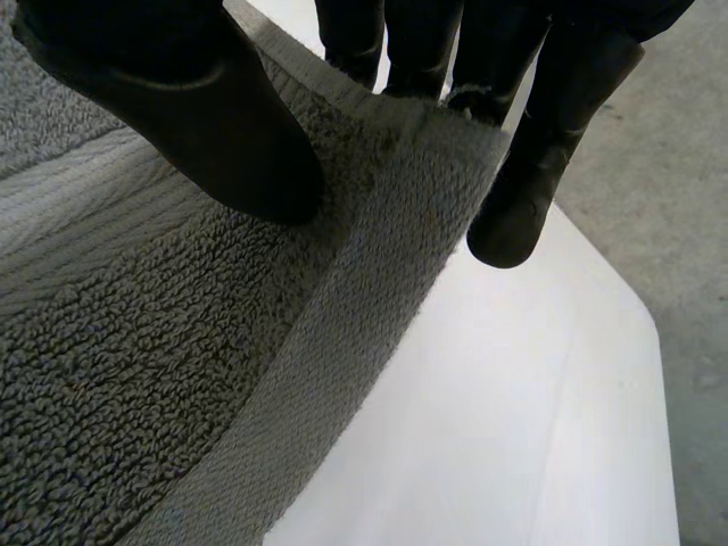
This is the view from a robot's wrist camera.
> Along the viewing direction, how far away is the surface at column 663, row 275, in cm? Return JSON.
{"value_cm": 53.2}
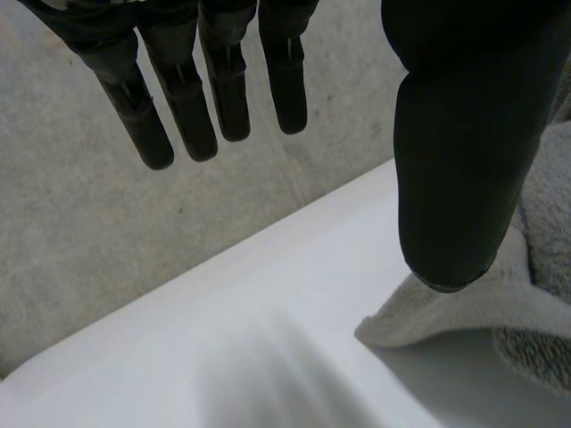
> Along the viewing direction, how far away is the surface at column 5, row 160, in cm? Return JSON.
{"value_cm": 51.1}
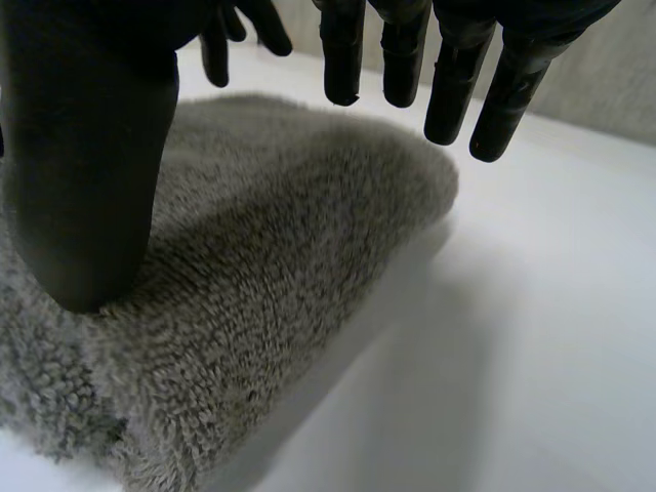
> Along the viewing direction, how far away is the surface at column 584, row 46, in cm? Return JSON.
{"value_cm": 55.0}
